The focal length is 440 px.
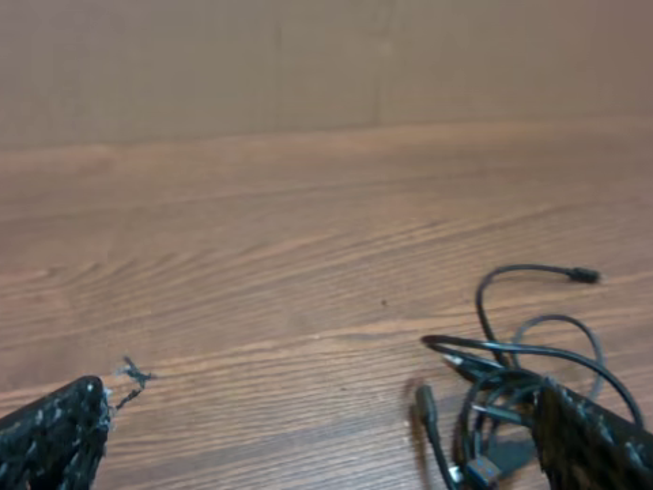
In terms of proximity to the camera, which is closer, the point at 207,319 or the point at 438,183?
the point at 207,319

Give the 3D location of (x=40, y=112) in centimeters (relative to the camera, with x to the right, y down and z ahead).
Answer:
(-34.4, -15.9, 52.7)

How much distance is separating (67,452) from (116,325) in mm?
263

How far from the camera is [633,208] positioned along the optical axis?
50.8 cm

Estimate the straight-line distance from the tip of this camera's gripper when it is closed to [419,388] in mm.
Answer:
200

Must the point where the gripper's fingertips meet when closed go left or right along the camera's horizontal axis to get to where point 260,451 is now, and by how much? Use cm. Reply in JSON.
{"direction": "left", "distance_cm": 3.7}

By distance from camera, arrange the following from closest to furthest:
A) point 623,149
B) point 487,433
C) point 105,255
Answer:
point 487,433 → point 105,255 → point 623,149

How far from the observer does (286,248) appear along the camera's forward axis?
40.9 cm

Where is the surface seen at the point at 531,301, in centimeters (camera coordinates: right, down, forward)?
(17.2, 4.7, 37.0)

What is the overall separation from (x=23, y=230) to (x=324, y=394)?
324 millimetres

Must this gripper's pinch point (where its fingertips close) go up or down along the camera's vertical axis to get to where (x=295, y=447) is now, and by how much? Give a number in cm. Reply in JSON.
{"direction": "down", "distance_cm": 8.4}

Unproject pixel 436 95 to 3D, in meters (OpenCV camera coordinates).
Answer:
(0.165, -0.224, 0.665)

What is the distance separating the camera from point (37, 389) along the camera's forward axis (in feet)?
0.905

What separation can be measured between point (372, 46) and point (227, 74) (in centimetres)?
19.7

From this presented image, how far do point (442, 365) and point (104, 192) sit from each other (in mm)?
382

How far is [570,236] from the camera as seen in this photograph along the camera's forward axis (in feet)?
1.493

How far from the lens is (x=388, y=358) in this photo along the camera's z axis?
12.33 inches

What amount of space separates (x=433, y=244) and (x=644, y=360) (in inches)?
7.42

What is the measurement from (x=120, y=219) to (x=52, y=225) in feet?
0.198

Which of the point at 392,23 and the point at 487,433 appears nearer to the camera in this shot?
the point at 487,433

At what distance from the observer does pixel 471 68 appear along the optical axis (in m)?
0.657

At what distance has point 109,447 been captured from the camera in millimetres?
250

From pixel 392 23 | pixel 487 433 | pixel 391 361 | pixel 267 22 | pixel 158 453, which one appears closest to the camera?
pixel 158 453

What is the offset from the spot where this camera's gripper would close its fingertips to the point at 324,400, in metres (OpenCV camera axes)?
(0.000, 0.066, 0.187)

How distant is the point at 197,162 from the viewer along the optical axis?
1.757ft

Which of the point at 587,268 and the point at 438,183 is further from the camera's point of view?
the point at 438,183

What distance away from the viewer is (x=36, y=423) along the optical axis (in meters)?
0.072
